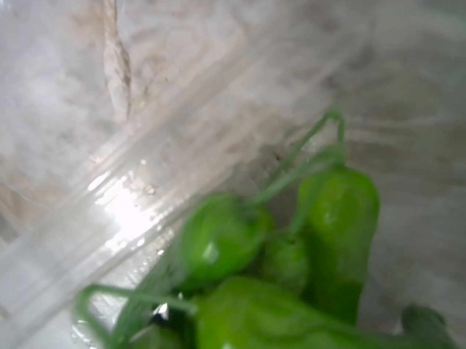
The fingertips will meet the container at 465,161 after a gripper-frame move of 95 millimeters to the right, 53 millimeters up and 26 millimeters forward.
